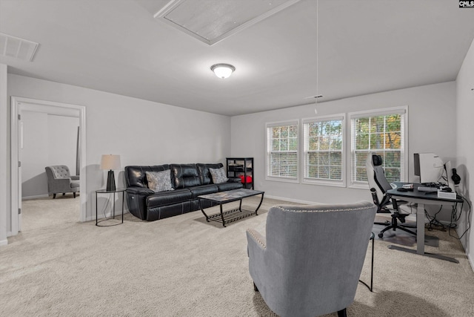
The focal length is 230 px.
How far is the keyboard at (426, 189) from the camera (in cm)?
310.2
